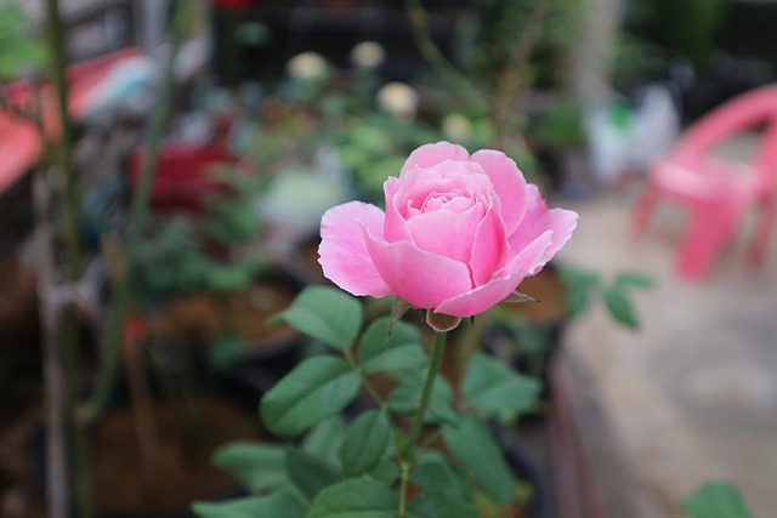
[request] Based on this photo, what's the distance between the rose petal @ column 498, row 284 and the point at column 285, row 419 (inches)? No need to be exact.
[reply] 5 inches
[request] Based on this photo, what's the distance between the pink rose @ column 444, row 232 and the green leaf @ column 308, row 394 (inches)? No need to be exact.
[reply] 4 inches
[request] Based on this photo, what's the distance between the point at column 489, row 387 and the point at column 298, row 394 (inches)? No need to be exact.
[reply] 5 inches
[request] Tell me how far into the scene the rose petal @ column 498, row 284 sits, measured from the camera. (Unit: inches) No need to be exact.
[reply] 14 inches
